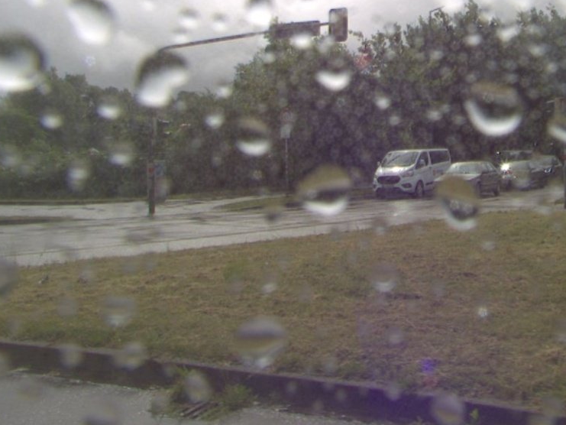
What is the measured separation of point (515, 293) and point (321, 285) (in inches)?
81.0

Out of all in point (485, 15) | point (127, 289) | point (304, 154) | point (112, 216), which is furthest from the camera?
point (485, 15)

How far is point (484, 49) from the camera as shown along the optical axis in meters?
43.2

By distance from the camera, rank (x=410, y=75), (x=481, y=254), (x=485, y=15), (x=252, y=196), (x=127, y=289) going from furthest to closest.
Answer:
(x=485, y=15) → (x=410, y=75) → (x=252, y=196) → (x=481, y=254) → (x=127, y=289)

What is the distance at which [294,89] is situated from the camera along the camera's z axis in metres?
35.6

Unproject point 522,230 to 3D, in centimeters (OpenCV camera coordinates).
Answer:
(426, 32, 1297)

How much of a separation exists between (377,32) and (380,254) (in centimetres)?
2945

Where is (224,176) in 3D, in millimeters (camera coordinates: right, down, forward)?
(-2741, -1726, 37056)

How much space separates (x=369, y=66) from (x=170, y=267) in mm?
29318

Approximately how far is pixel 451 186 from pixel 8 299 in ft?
72.6

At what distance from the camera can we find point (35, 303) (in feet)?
24.8

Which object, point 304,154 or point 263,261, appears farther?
point 304,154

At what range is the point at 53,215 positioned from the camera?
2424 centimetres

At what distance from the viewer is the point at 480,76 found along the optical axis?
1711 inches

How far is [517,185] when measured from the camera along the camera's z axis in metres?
33.1

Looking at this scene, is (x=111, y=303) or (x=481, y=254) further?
(x=481, y=254)

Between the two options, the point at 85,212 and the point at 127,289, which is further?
the point at 85,212

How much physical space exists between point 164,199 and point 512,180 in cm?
1521

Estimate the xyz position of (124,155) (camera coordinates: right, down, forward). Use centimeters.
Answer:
(-688, -246, 3445)

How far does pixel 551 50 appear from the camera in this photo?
192ft

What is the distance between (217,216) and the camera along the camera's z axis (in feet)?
76.8

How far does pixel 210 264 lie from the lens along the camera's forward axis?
32.3 feet

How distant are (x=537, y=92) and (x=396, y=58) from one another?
70.5 ft
